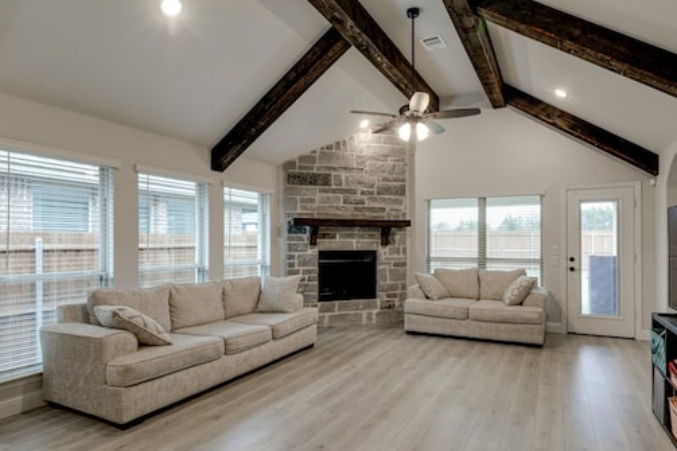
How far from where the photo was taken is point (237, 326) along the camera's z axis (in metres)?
4.24

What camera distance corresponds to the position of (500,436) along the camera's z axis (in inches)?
108

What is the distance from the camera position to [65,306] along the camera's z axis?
3.61 m

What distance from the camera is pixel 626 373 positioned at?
154 inches

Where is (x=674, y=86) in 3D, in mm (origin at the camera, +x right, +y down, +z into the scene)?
(2342, -965, 2748)

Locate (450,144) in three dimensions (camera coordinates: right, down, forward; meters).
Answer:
(1.75, -1.26, 6.43)

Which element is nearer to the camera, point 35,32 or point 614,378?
point 35,32

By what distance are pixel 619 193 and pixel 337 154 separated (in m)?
3.99

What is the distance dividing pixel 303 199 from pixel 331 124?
1250 mm

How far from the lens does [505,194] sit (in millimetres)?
6024

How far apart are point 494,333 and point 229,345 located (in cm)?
321

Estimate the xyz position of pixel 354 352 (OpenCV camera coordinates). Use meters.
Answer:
(0.20, 1.48, 4.88)

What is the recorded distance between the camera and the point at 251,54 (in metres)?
3.95

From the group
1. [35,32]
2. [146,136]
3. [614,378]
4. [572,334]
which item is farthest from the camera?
[572,334]

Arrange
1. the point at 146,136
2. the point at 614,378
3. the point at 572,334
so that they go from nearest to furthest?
1. the point at 614,378
2. the point at 146,136
3. the point at 572,334

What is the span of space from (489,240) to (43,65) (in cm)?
553

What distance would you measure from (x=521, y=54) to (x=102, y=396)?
464cm

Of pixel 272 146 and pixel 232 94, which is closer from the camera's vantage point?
pixel 232 94

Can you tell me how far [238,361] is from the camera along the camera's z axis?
3917mm

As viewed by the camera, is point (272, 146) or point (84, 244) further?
point (272, 146)

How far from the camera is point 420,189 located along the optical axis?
6.63 metres

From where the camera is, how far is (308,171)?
642 cm

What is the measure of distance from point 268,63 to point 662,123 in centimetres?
390
